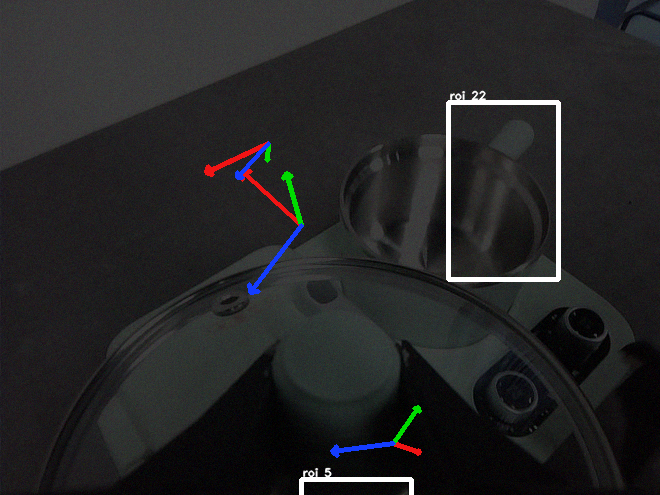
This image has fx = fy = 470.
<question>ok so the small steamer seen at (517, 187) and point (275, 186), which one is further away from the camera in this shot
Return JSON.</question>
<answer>{"value": "point (275, 186)"}</answer>
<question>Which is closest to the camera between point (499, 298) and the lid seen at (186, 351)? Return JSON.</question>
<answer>{"value": "lid seen at (186, 351)"}</answer>
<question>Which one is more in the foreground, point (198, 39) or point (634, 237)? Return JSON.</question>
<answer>{"value": "point (634, 237)"}</answer>
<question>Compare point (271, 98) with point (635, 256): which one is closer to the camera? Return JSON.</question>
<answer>{"value": "point (635, 256)"}</answer>
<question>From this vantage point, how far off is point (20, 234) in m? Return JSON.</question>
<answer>{"value_m": 0.515}</answer>
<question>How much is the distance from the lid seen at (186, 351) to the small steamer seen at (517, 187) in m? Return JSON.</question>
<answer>{"value_m": 0.307}</answer>
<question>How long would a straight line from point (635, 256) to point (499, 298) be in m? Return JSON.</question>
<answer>{"value_m": 0.262}</answer>
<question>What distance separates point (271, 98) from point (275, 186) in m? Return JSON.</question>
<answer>{"value_m": 0.184}</answer>
